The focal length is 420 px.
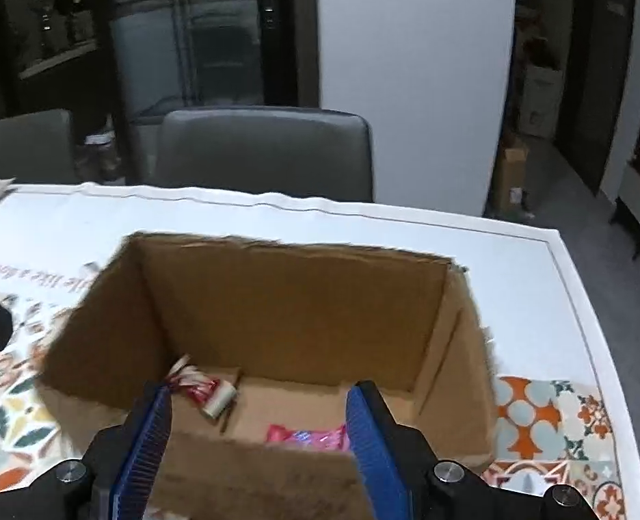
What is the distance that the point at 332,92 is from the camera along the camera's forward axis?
1.27 metres

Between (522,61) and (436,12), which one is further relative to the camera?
(522,61)

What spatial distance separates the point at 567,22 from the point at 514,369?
3405 mm

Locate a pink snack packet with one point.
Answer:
[308,436]

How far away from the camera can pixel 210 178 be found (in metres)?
0.68

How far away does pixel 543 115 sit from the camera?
2.98 m

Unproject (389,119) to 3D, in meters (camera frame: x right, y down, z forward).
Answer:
(0.233, -0.451, 1.301)

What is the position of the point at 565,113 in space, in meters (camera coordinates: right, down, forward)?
(1.975, -1.144, 2.782)

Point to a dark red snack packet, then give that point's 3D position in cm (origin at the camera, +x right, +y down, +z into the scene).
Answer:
(200,388), at (-9.5, 10.4, 32.0)

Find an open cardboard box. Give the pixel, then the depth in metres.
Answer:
(292,299), 0.299 metres

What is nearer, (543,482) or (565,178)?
(543,482)

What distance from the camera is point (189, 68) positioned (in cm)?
138.5

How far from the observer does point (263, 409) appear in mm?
336

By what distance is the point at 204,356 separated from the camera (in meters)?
0.35

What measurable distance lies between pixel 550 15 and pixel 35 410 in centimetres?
392.4

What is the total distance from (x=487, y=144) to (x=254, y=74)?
0.83 metres

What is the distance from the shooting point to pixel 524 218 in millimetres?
1511

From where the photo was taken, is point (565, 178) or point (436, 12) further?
point (565, 178)

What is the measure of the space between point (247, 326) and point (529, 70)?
11.170 feet

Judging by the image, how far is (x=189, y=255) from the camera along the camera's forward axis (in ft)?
0.93
